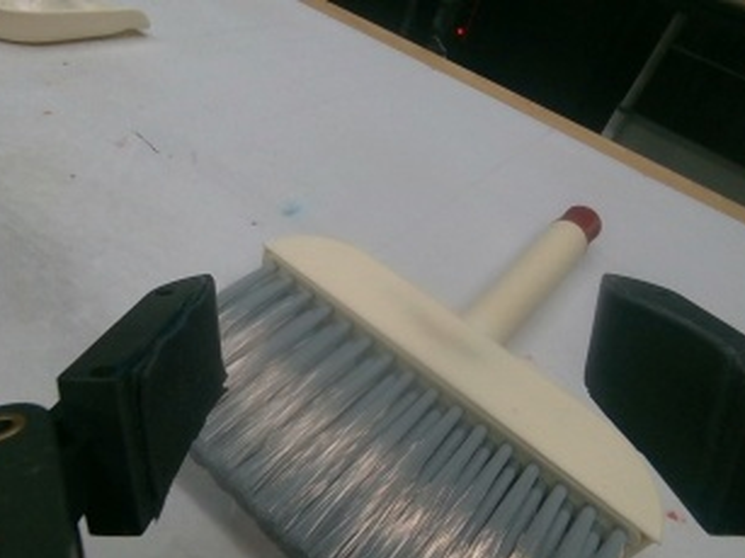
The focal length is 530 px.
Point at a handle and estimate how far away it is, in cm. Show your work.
Location: (505, 304)
Edge pixels: (519, 256), (552, 289)
Size in pixels = √((552 - 519)² + (289 - 256)²) = 47 px
Physical size ≈ 2.1 cm
Depth = focal length · physical size / size in pixels = 530 · 2.1 / 47 = 23.7 cm
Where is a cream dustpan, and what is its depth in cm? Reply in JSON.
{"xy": [52, 25], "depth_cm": 31.8}
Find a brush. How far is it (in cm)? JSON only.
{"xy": [418, 467], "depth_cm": 15.0}
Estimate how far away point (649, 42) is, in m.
1.45
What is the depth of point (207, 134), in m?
0.29
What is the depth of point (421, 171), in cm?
32.2
